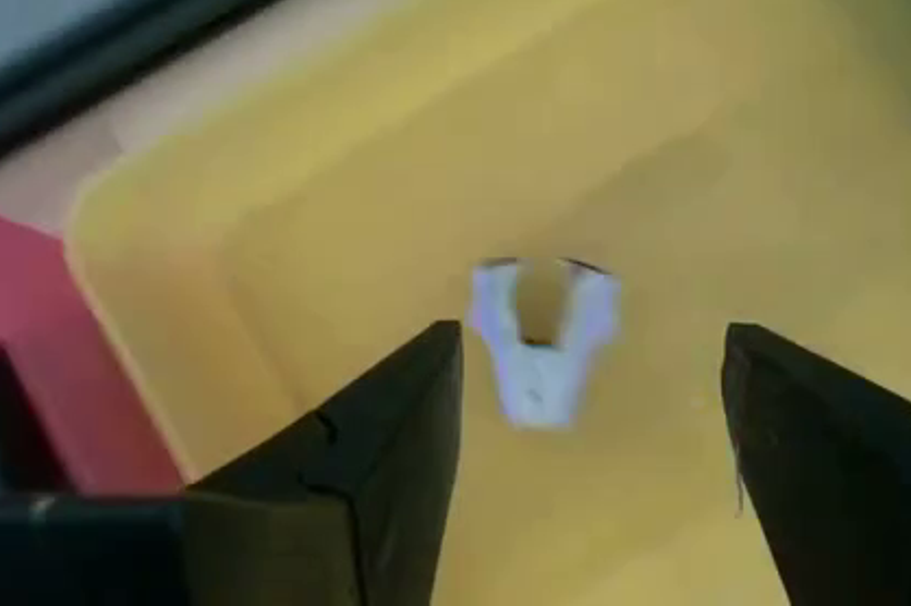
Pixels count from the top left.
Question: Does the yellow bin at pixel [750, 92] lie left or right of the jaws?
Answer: Right

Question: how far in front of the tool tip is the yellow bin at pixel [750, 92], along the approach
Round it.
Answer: 14 centimeters

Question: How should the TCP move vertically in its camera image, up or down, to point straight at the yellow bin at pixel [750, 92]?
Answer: Up

